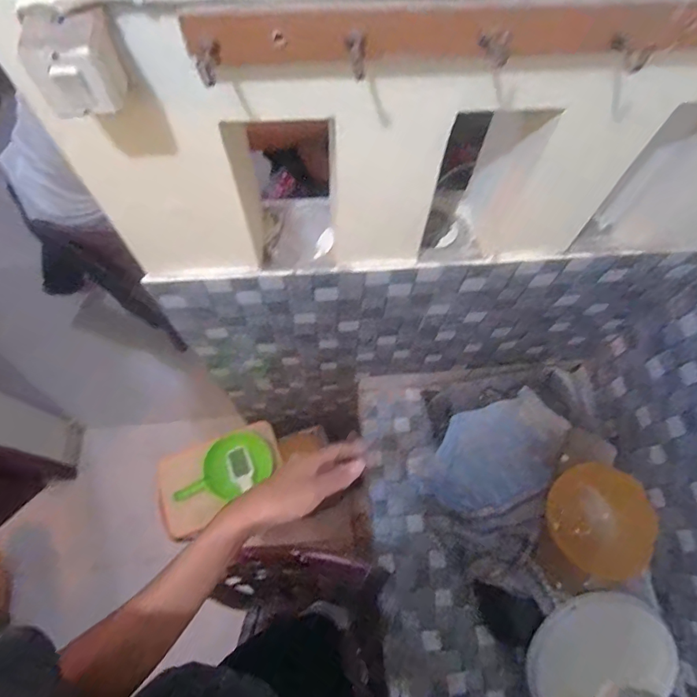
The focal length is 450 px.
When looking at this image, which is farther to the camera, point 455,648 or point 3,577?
point 3,577

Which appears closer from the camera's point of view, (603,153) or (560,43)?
(560,43)

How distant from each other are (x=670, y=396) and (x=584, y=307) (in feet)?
0.82

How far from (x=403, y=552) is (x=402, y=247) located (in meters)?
0.78

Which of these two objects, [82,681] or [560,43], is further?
[560,43]

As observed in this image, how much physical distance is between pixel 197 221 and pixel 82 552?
1.94 metres

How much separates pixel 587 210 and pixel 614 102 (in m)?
0.18

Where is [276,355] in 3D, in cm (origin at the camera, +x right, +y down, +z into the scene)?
(-15.3, 1.4, 95.0)

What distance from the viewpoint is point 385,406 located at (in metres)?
1.24

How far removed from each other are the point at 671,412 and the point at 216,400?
5.692 feet

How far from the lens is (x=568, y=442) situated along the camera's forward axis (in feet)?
3.45

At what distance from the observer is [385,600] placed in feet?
3.46

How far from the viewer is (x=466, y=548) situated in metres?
1.04

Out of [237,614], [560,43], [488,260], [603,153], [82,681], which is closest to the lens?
[82,681]

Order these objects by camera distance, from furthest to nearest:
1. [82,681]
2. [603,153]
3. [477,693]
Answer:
[477,693] > [603,153] > [82,681]

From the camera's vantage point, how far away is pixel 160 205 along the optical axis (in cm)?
58.5

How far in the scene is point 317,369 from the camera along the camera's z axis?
1043mm

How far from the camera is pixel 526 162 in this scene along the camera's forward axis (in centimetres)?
56.8

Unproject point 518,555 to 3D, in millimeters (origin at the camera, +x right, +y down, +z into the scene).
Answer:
(371, 453, 979)

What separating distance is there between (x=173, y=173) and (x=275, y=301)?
25.9 cm

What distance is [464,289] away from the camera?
771 mm

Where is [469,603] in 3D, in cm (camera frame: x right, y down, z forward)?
(27.1, 57.1, 100.1)

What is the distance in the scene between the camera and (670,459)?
0.91 meters
